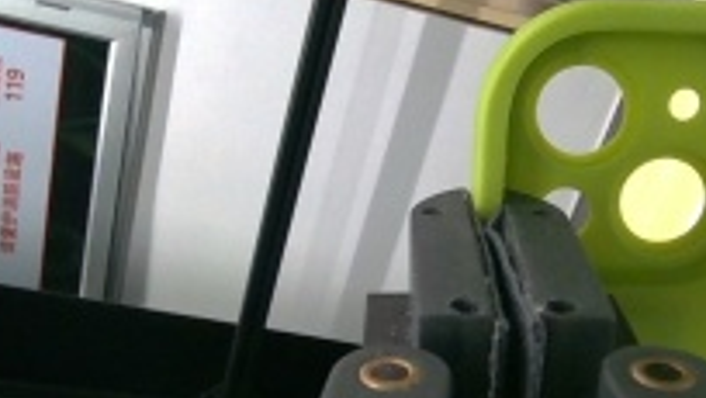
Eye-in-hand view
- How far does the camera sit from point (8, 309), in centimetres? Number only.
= 114.7
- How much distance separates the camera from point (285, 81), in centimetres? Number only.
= 129.1
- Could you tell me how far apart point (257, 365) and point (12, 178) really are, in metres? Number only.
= 0.518
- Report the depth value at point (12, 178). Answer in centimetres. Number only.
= 129.6
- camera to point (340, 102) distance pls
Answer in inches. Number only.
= 52.4
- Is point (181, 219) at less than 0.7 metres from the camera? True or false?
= False.
